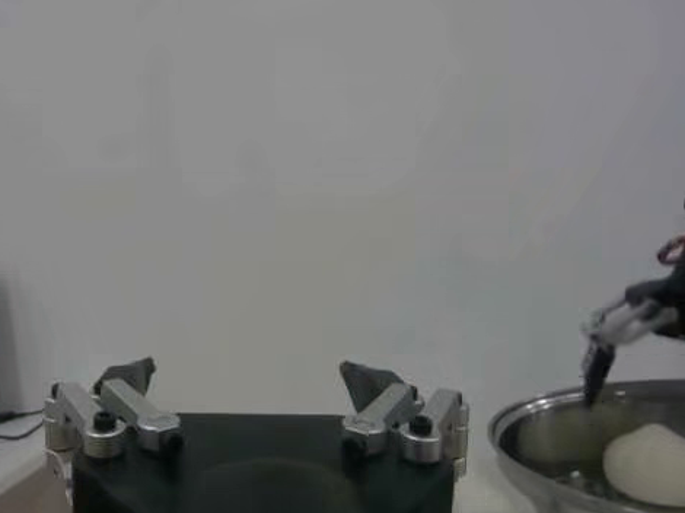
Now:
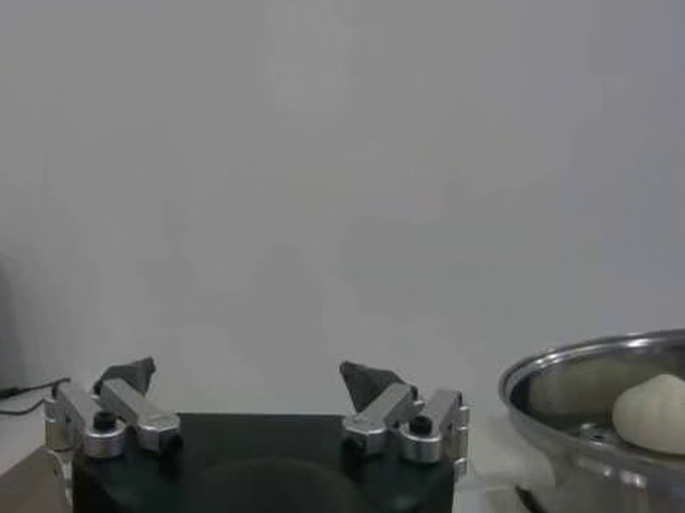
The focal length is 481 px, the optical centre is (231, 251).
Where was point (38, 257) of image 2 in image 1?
[43, 282]
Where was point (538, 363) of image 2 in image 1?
[528, 408]
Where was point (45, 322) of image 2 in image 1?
[46, 347]
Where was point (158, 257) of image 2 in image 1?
[160, 287]
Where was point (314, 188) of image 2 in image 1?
[314, 226]
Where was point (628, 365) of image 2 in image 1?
[618, 413]
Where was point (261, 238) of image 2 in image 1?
[262, 273]
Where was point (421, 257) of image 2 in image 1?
[418, 297]
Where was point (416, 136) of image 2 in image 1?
[414, 180]
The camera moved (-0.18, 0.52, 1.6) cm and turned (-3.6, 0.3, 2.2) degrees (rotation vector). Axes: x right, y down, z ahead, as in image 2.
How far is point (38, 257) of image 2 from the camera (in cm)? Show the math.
Same point in image 1: (43, 282)
Lens distortion: small
Corrected for the turn = (43, 282) rotated by (3.6, -0.3, -2.2) degrees = (41, 259)
Parallax in x = 41 - 38 = 3 px, too small to triangulate
Depth ~ 79.9 cm
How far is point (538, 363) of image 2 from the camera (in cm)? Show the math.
Same point in image 1: (528, 408)
Lens distortion: small
Corrected for the turn = (528, 408) rotated by (3.6, -0.3, -2.2) degrees = (525, 364)
Parallax in x = 525 - 538 = -13 px
Pixels from centre = 525 - 231 = 294 px
Depth = (focal length * move right - pixels from centre * move ahead) / parallax = (481 * (-0.18) - 294 * 1.6) / (-13) = (-86.58 - 470.4) / (-13) = -556.98 / (-13) = 42.8 cm
